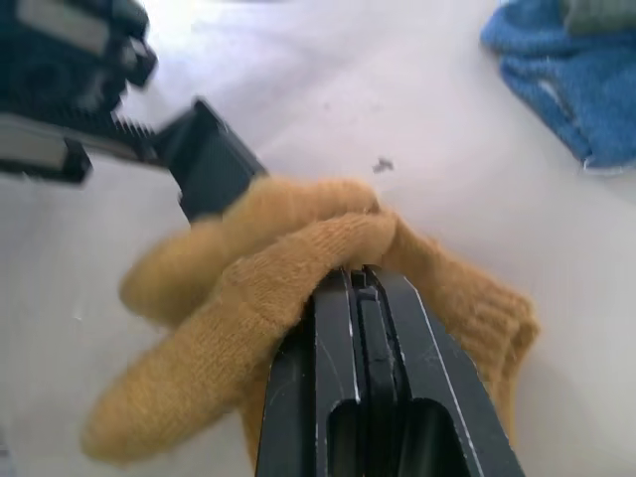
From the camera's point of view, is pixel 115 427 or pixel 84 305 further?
pixel 84 305

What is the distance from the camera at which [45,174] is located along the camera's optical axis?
0.120 metres

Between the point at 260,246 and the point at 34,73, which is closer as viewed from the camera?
the point at 260,246

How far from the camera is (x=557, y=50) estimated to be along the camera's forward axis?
0.544 feet

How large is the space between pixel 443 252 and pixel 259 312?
6.6 centimetres

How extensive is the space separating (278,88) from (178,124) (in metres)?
0.097

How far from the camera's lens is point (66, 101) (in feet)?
0.383

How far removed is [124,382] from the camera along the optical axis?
72 mm

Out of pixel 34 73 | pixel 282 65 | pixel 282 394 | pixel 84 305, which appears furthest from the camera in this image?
pixel 282 65

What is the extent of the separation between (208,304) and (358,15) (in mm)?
230

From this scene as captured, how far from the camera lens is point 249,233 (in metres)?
0.088

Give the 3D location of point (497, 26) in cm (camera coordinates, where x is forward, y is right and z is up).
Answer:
(18.6, 8.9, 10.2)

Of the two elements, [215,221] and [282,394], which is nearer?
[282,394]

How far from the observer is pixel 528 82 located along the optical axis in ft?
0.570

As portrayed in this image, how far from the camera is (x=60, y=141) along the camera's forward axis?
0.118 metres

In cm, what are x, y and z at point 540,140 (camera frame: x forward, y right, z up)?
(16.6, 9.7, 4.2)

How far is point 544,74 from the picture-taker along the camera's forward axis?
0.546 ft

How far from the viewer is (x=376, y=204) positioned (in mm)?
101

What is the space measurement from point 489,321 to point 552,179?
7.9cm

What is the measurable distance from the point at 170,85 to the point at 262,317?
0.217 meters

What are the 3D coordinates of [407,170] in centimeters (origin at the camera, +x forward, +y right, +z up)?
(17.2, 4.2, 3.0)

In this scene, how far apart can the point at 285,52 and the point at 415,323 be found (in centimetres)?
21.3

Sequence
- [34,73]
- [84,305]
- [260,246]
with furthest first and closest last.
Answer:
1. [84,305]
2. [34,73]
3. [260,246]
